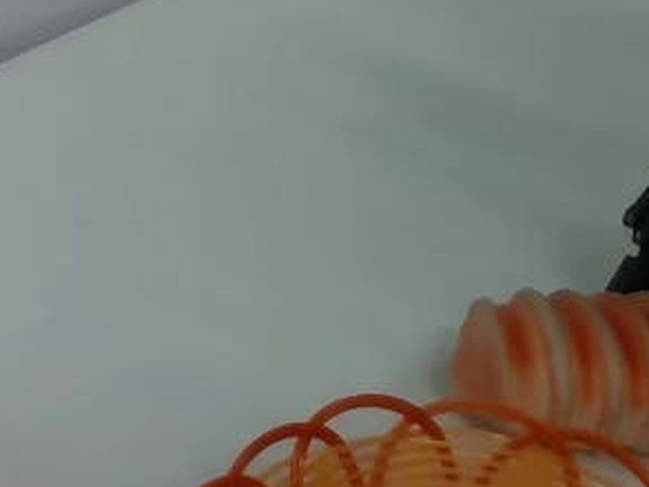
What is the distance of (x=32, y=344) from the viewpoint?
0.46m

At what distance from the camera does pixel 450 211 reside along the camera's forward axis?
22.76 inches

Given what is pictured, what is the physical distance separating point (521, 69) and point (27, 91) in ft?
0.85

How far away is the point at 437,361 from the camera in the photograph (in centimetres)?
48.9

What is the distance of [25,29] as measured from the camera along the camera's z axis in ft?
2.00

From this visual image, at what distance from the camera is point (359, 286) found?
51.9 cm

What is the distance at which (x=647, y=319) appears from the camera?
45.2 centimetres

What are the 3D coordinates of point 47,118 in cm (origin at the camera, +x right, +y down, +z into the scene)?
(-12.0, -5.5, 58.3)

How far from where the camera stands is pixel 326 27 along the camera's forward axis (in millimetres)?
712

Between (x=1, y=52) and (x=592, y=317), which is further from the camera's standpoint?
(x=1, y=52)

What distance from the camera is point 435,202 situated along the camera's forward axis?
1.912 feet

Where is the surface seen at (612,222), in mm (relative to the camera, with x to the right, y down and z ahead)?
(124, -9, 595)

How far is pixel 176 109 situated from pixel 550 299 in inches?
8.70

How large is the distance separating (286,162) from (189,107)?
5.9cm

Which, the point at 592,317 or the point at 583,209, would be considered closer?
the point at 592,317

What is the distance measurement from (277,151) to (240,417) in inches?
7.06

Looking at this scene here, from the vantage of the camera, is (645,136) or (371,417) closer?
(371,417)
